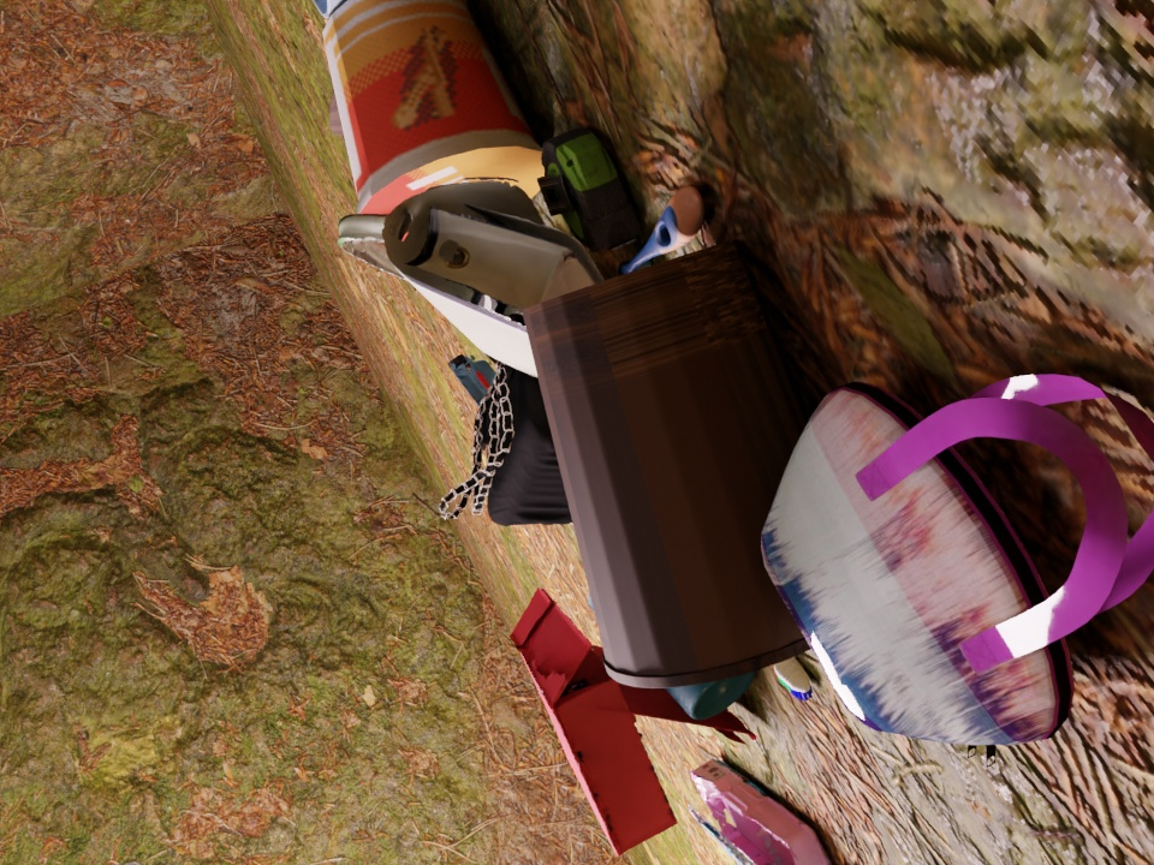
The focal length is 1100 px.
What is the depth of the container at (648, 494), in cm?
49.9
